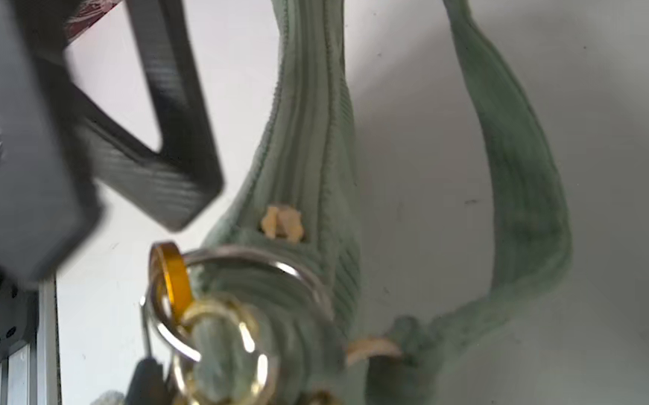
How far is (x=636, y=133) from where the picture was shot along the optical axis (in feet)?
0.918

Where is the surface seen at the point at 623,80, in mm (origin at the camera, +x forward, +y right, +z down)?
(292, 141, -60)

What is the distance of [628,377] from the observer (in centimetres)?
24.6

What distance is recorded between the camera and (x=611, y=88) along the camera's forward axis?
29.3 cm

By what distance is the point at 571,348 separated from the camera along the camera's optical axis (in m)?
0.255

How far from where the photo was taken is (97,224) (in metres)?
0.067

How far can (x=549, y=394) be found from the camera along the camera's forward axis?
0.825 feet

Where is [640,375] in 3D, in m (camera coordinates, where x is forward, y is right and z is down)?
(0.245, 0.112, 0.057)

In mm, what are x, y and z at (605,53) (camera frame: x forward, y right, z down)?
(300, 139, -75)

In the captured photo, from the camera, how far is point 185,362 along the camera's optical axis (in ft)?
0.295

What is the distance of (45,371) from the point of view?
349 millimetres

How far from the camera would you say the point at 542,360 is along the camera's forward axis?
25.6cm
